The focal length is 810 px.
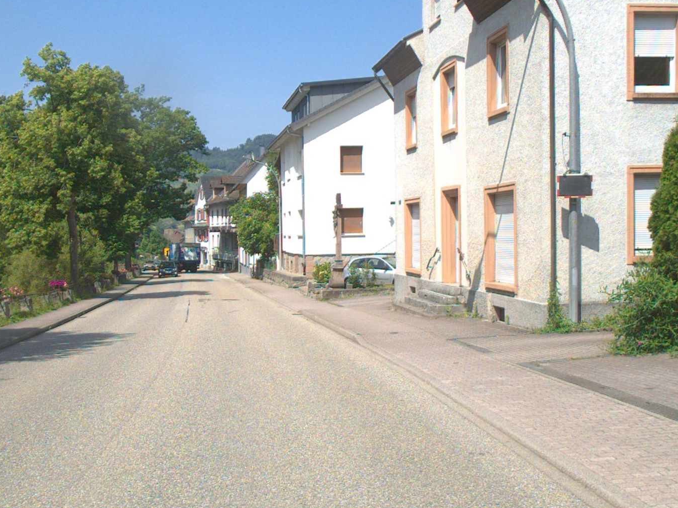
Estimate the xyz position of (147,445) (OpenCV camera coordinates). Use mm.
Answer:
(-1633, 1554, 6812)

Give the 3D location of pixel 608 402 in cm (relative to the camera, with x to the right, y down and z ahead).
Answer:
(276, 145, 846)

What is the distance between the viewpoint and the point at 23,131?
33994mm

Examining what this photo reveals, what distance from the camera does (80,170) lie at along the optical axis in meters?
36.7

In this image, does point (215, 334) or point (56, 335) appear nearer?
point (215, 334)

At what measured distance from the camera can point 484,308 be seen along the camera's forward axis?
19.1 metres

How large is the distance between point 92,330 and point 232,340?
537cm

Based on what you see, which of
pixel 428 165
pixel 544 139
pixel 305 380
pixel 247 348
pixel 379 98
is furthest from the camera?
pixel 379 98

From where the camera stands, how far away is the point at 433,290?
70.9ft

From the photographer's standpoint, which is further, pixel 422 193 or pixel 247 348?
pixel 422 193

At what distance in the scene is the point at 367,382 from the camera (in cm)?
1050

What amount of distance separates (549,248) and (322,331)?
533cm

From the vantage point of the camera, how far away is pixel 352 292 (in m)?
31.4

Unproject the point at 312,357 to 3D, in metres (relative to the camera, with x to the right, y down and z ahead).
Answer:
(-0.44, 1.62, 13.21)

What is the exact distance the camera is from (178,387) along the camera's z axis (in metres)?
9.88

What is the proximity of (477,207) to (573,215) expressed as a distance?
403cm

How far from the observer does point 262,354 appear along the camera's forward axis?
13.7 metres

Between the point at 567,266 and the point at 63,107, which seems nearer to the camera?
the point at 567,266

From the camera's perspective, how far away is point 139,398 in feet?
29.7

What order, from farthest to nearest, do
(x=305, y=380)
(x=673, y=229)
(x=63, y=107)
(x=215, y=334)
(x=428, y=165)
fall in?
(x=63, y=107) > (x=428, y=165) > (x=215, y=334) > (x=673, y=229) > (x=305, y=380)

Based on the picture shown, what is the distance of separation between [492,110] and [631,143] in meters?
3.33

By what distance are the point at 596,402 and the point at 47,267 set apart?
36346 mm

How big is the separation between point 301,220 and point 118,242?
100 ft
